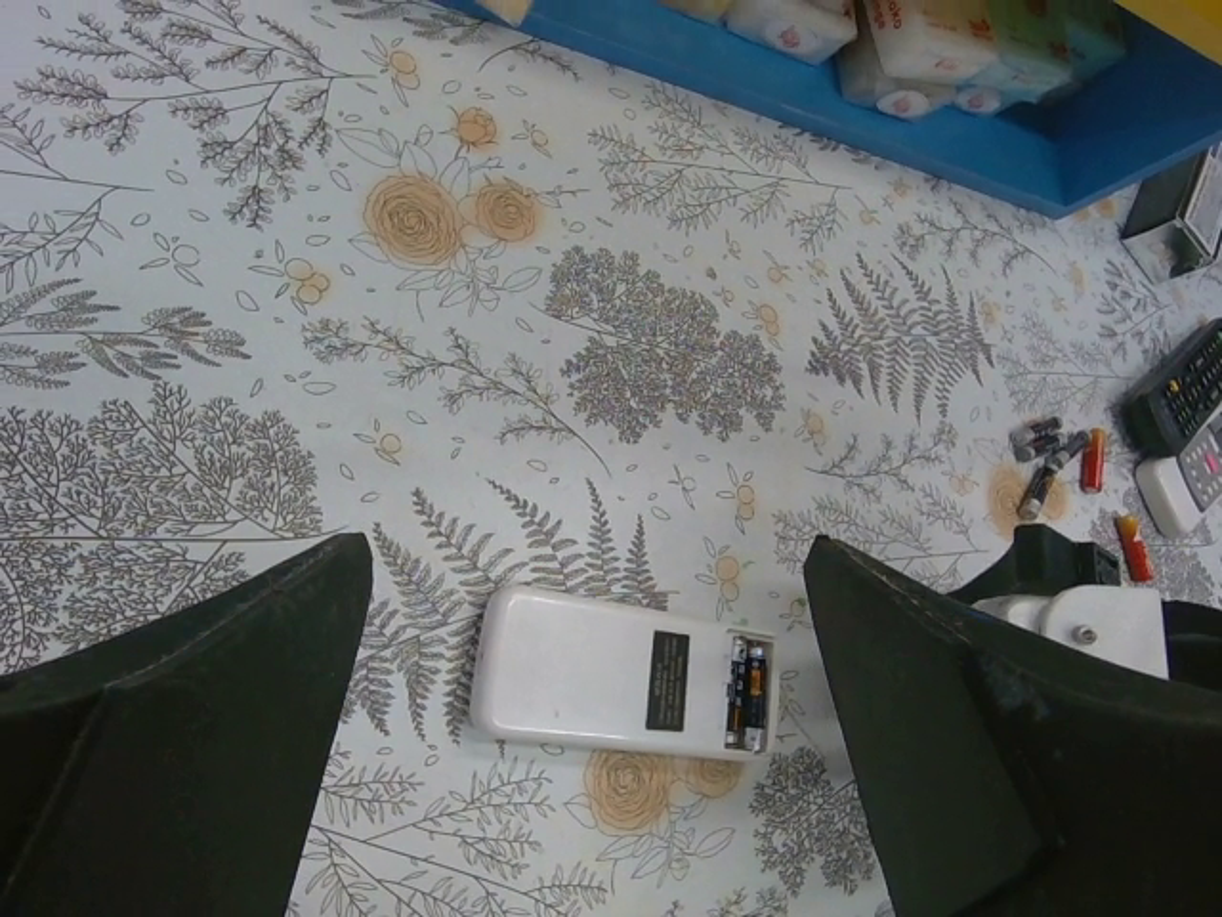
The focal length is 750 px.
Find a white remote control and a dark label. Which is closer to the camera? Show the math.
White remote control: pixel (1180, 486), depth ~ 49.9 cm
Dark label: pixel (669, 667), depth ~ 29.0 cm
Compare the depths: 29.0 < 49.9
Closer: dark label
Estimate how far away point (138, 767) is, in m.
0.076
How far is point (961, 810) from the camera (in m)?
0.088
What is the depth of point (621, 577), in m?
0.309
